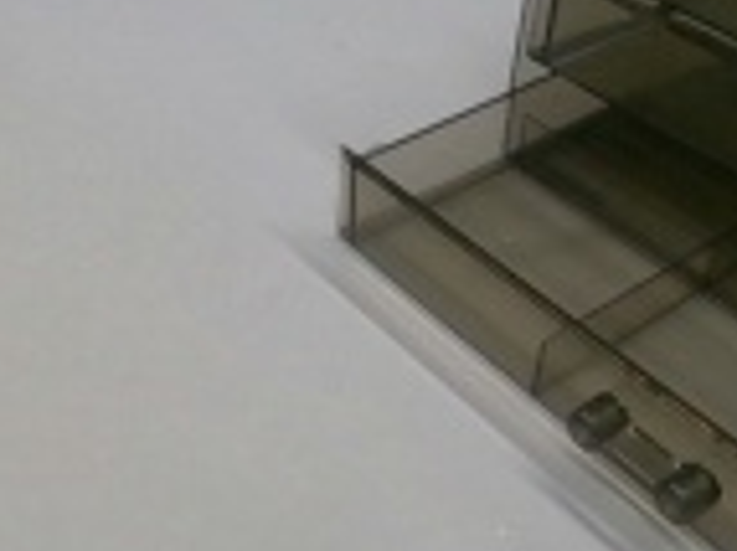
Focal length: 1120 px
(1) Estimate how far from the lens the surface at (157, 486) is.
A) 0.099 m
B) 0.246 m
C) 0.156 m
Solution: B
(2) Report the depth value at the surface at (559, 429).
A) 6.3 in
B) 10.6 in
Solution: B
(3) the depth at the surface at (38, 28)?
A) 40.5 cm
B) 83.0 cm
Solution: A
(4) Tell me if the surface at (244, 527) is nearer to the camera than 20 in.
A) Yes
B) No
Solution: A
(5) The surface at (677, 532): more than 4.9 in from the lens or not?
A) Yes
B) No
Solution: A
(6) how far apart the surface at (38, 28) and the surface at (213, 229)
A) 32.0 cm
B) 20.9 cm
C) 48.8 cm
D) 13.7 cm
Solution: D
